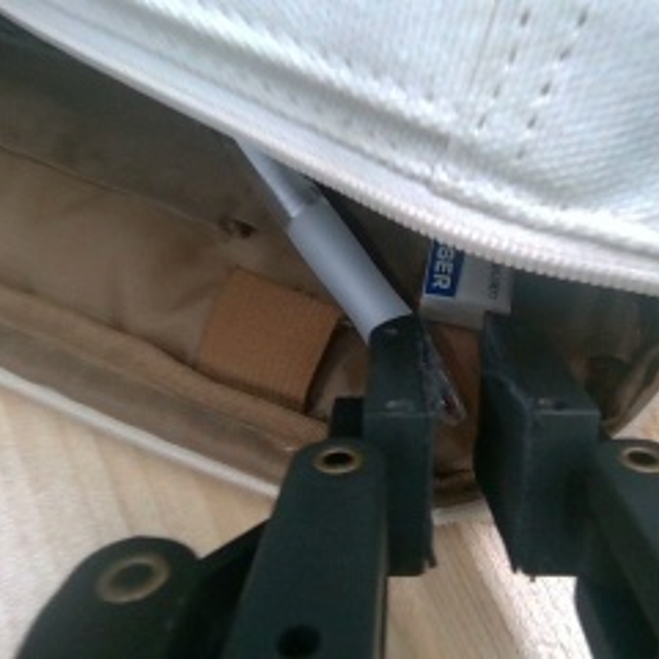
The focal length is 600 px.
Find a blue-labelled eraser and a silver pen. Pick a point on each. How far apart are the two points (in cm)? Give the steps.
Blue-labelled eraser: at (465, 284), depth ≈ 10.0 cm
Silver pen: at (325, 248), depth ≈ 11.1 cm
Gap in the image plane ≈ 2.6 cm
Depth gap = 11.1 − 10.0 = 1.1 cm
Total distance = √(gap in the image plane² + depth gap²) = √(2.6² + 1.1²) = 2.8 cm
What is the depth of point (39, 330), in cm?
13.0
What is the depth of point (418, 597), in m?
0.113
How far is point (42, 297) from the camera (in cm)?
13.2
